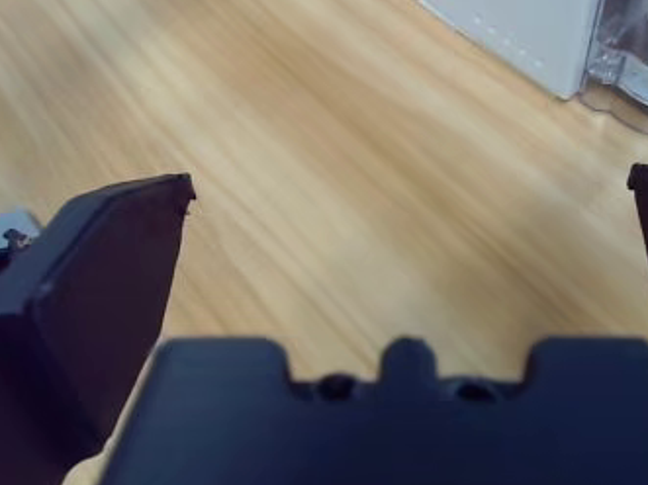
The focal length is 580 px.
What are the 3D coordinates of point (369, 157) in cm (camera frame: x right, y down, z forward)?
(2.6, -4.9, 33.5)

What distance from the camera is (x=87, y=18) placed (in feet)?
1.44

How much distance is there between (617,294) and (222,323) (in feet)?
0.66

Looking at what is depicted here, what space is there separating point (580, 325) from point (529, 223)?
5.8cm

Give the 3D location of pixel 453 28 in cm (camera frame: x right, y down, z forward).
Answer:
(8.1, -13.5, 35.2)

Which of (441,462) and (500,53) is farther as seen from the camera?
(500,53)

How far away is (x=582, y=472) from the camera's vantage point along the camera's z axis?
0.149 feet

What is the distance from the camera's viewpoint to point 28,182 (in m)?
0.39

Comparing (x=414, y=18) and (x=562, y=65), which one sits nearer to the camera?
(x=562, y=65)

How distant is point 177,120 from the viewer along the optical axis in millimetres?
380

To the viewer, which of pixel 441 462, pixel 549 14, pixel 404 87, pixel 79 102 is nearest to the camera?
pixel 441 462

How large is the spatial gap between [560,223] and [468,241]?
4.9 cm

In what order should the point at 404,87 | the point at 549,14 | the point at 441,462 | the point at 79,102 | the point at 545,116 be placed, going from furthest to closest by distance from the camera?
the point at 79,102, the point at 404,87, the point at 545,116, the point at 549,14, the point at 441,462

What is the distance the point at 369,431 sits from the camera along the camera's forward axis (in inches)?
2.02

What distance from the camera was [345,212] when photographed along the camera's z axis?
12.81 inches

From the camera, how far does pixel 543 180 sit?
30.1cm

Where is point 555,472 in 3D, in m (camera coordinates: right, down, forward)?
(0.019, 0.019, 0.046)

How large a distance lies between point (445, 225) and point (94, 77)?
0.27 meters

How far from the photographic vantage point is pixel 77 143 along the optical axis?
394 millimetres

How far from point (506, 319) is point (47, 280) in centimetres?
23.6

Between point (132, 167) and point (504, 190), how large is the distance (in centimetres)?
22.6

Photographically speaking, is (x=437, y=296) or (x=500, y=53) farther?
(x=500, y=53)

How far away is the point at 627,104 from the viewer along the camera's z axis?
286 millimetres
